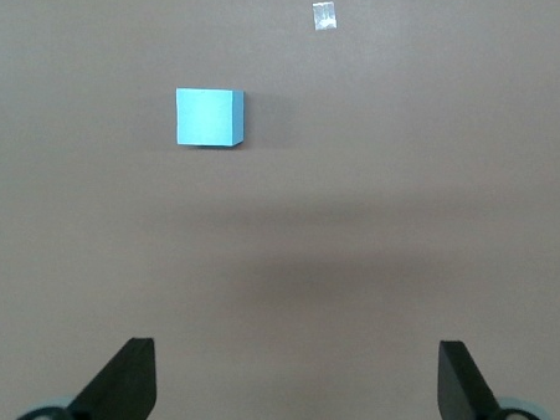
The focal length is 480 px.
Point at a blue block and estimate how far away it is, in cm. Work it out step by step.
Location: (210, 113)
Opposite edges: (178, 117), (242, 117)
Apparent size = 242 − 178 = 64 px
Actual size ≈ 7.0 cm
Depth = focal length × actual size / apparent size = 480 × 7.0 / 64 = 52.5 cm
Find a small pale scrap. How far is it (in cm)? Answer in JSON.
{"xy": [323, 10], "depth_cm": 55.3}
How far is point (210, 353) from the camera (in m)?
0.629
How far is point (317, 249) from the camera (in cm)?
60.1
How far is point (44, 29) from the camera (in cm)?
56.5
